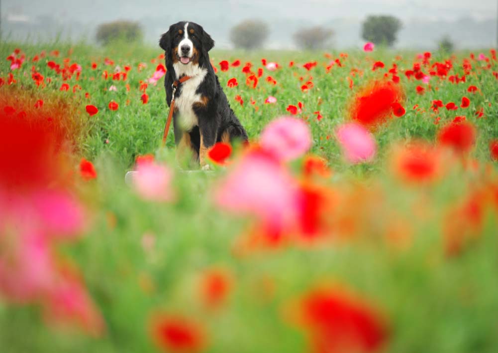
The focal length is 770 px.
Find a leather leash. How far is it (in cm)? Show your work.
Position in the image: (172, 106)
Endpoints: (162, 145), (181, 77)
Span in pixels = sqrt((181 - 162)**2 + (145 - 77)**2) = 71 px
True span ~ 40.2 cm
Depth = focal length * true span / span in pixels = 770 * 40.2 / 71 = 436.0 cm
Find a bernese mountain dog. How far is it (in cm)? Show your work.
Position in the image: (196, 93)
Endpoints: (179, 22), (208, 168)
Span in pixels = sqrt((208 - 179)**2 + (168 - 22)**2) = 149 px
True span ~ 90.0 cm
Depth = focal length * true span / span in pixels = 770 * 90.0 / 149 = 465.1 cm
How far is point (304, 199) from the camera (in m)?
2.211
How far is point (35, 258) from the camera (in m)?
2.182
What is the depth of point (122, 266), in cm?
228.0
